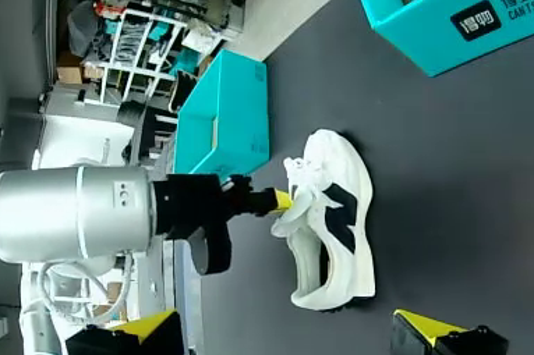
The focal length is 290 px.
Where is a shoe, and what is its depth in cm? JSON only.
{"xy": [329, 183], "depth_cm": 43.2}
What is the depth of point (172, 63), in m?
3.64
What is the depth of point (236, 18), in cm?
286.6
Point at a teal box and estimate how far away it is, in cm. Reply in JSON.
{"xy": [225, 117], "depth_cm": 63.0}
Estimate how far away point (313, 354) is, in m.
0.51
